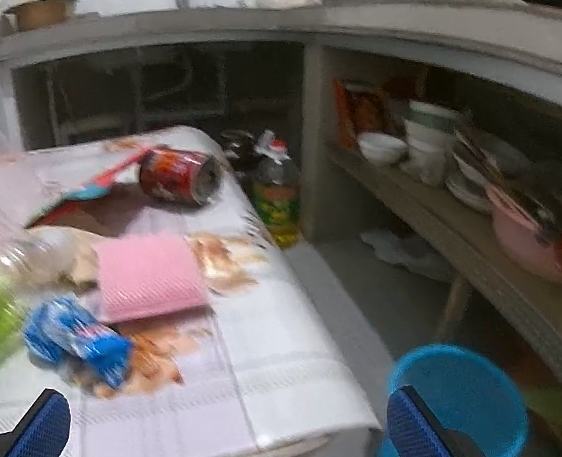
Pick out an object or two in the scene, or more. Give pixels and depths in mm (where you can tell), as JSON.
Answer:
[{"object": "oil bottle", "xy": [278, 194], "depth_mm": 1203}, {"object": "blue mesh bin", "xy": [462, 410]}, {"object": "pink cloth", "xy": [150, 280], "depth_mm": 277}]

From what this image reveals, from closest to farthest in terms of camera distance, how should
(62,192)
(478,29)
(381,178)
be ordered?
(478,29) → (62,192) → (381,178)

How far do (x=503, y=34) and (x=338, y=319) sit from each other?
775 millimetres

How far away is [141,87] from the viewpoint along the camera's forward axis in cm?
139.2

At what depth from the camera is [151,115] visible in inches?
57.36

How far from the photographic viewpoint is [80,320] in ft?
0.756

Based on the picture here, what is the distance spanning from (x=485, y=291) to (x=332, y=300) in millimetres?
511

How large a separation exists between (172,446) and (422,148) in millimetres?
905

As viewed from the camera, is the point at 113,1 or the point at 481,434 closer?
the point at 481,434

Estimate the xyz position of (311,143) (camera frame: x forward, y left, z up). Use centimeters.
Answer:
(118.3, -9.7, 25.9)

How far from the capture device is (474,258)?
0.631 m

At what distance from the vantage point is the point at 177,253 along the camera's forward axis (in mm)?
309

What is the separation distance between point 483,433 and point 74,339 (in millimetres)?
673

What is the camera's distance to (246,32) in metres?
1.154

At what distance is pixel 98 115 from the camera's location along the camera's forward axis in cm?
150.0

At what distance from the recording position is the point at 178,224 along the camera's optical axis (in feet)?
1.369

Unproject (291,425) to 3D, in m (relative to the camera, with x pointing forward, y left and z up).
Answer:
(0.203, -0.008, -0.110)
